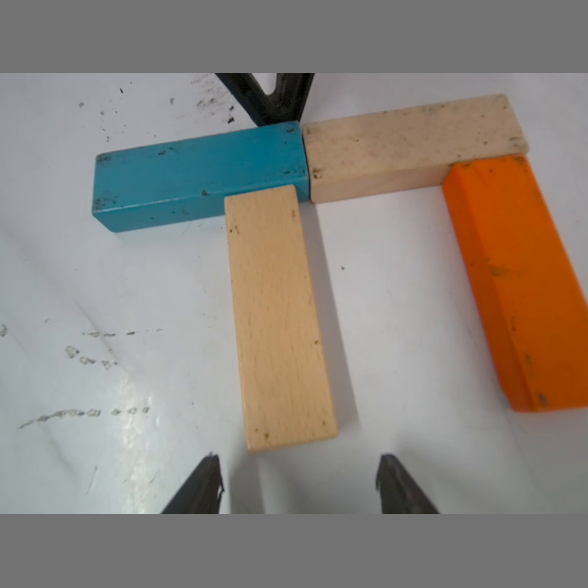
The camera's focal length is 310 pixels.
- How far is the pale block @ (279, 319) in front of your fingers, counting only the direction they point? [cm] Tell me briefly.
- Approximately 2.9 cm.
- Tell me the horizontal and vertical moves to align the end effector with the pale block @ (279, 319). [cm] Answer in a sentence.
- 0.7 cm to the left and 3.6 cm up should do it.
